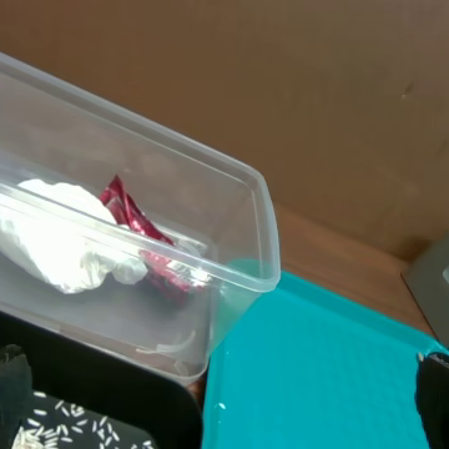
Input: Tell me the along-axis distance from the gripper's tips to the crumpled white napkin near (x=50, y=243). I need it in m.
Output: 0.179
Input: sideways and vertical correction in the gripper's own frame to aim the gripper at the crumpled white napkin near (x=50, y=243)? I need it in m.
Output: 0.123 left; 0.064 down
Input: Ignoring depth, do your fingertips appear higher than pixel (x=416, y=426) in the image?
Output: yes
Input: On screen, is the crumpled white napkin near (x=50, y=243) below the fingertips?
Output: no
